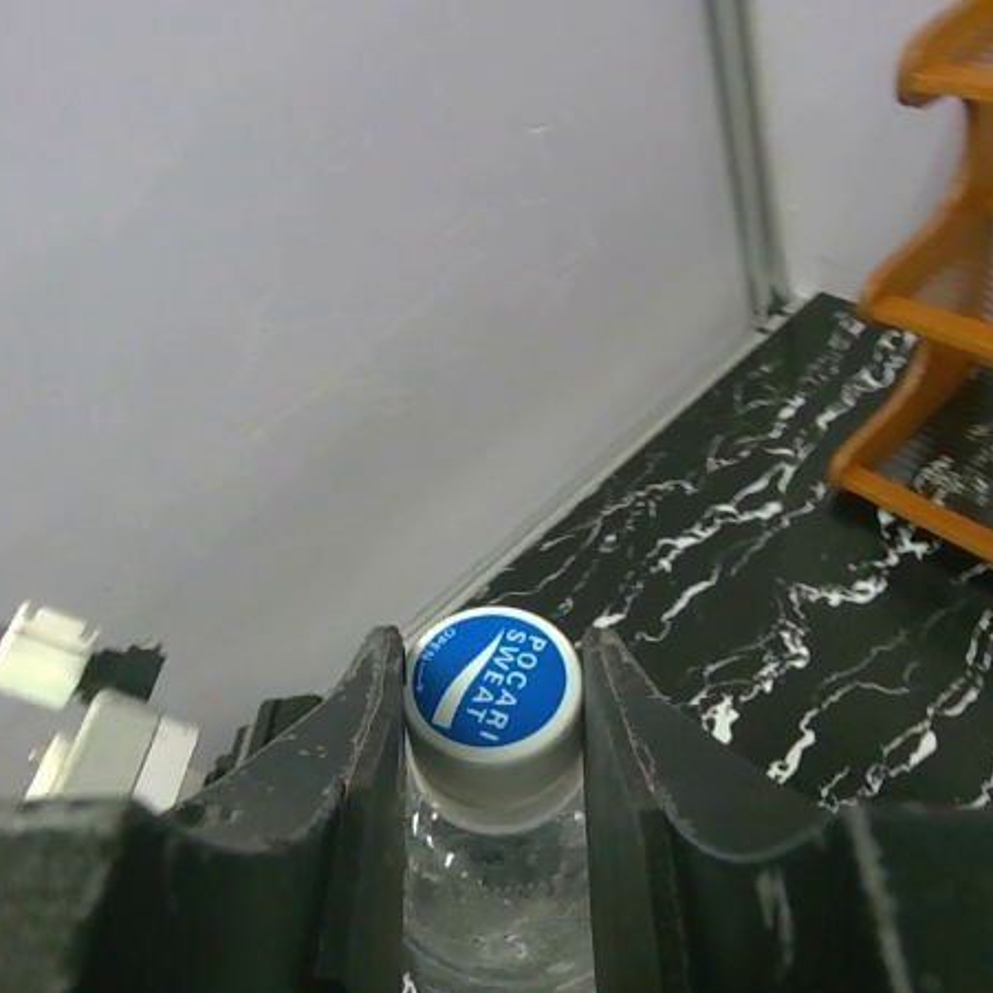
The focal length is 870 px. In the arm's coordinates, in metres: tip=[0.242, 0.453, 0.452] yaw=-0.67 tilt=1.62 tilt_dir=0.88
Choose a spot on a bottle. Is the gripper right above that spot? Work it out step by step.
Bottle: at (516, 967)
Where the gripper would land: (502, 650)
Gap right in the picture ≈ -0.021 m
Gap up in the picture ≈ -0.032 m
Picture right, in the arm's axes = (cos(yaw), sin(yaw)) = (cos(-0.67), sin(-0.67)) = (0.784, -0.621)
Picture up, in the arm's axes = (-sin(yaw), cos(yaw)) = (0.621, 0.784)
Move = gap right × picture right + gap up × picture up = -0.021 × (0.784, -0.621) + (-0.032) × (0.621, 0.784) = (-0.036, -0.012) m
Target = tip + move = (0.242, 0.453) + (-0.036, -0.012) = (0.206, 0.441) m
Distance to move = √((-0.036)² + (-0.012)²) = 0.038 m
Lined up (within 0.02 m)? 0.038 ≥ 0.02, so no
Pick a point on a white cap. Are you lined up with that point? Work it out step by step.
White cap: at (492, 672)
Where the gripper would land: (502, 650)
Gap right in the picture ≈ 0.002 m
Gap up in the picture ≈ -0.012 m
Picture right, in the arm's axes = (cos(yaw), sin(yaw)) = (cos(-0.67), sin(-0.67)) = (0.784, -0.621)
Picture up, in the arm's axes = (-sin(yaw), cos(yaw)) = (0.621, 0.784)
Move = gap right × picture right + gap up × picture up = 0.002 × (0.784, -0.621) + (-0.012) × (0.621, 0.784) = (-0.006, -0.011) m
Target = tip + move = (0.242, 0.453) + (-0.006, -0.011) = (0.236, 0.442) m
Distance to move = √((-0.006)² + (-0.011)²) = 0.013 m
Lined up (within 0.02 m)? 0.013 < 0.02, so yes
